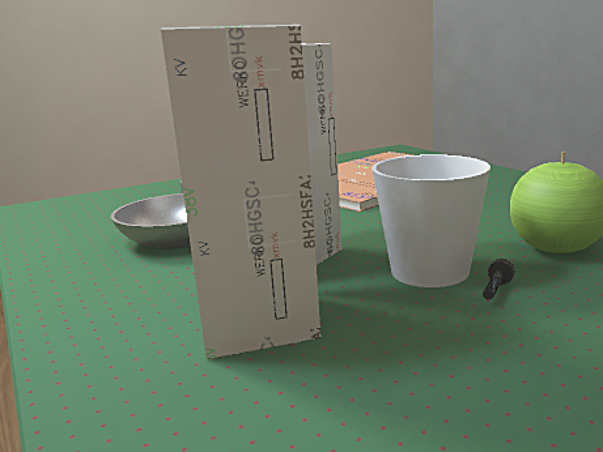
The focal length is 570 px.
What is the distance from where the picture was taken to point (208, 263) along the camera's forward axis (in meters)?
0.337

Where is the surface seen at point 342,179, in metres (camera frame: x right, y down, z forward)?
(0.052, -0.059, 0.727)

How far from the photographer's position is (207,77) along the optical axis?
307mm

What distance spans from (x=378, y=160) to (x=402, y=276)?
41.6cm

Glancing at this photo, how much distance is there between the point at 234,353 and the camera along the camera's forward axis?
0.358 meters

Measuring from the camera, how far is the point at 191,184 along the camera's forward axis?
32.2cm

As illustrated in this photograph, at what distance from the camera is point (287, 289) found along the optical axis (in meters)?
0.352

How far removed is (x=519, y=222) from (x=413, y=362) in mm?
193

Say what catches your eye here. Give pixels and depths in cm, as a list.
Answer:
- bolt [500, 274]: 40.7 cm
- cup [430, 216]: 40.0 cm
- box [245, 182]: 32.8 cm

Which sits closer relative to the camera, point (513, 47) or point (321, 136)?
point (321, 136)

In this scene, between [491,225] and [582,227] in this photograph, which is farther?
[491,225]

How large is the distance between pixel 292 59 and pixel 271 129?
0.040 m

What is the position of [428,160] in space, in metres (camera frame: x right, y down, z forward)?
(0.106, -0.055, 0.469)

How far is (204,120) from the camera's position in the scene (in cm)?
31.4

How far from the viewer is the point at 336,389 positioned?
312 millimetres

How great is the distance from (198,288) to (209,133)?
0.090 meters

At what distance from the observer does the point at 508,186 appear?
27.12 inches
